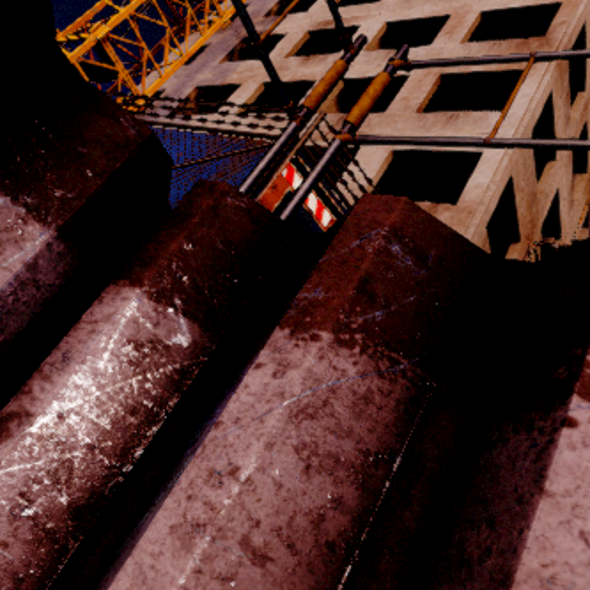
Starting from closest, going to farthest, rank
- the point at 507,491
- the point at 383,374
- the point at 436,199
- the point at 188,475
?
the point at 507,491
the point at 188,475
the point at 383,374
the point at 436,199

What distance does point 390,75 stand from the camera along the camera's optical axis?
7.84ft

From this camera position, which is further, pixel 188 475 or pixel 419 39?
pixel 419 39

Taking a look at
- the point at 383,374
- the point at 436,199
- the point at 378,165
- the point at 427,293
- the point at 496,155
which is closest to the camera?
the point at 383,374

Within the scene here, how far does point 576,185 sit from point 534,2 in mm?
7798

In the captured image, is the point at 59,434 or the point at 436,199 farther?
the point at 436,199

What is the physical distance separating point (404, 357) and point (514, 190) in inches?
662

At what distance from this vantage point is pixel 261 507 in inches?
33.8

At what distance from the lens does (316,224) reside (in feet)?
16.3

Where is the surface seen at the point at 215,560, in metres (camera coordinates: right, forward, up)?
(-0.11, 0.82, -0.38)

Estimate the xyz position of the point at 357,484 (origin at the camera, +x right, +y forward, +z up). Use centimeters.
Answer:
(10, 91, -30)

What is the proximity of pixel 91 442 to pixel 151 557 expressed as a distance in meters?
0.37

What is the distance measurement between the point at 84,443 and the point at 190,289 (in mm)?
394

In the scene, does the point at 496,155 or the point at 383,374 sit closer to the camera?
the point at 383,374

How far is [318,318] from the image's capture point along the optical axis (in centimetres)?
101

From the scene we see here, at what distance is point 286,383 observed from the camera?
3.11 ft

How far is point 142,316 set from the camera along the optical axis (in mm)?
1254

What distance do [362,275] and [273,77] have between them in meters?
1.40

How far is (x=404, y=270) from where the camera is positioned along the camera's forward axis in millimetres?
1075

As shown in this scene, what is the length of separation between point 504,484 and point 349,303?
39 cm

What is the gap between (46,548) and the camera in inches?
41.6

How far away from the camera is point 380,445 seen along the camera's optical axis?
37.1 inches

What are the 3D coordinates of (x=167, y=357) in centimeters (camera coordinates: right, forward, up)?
(-28, 124, -13)
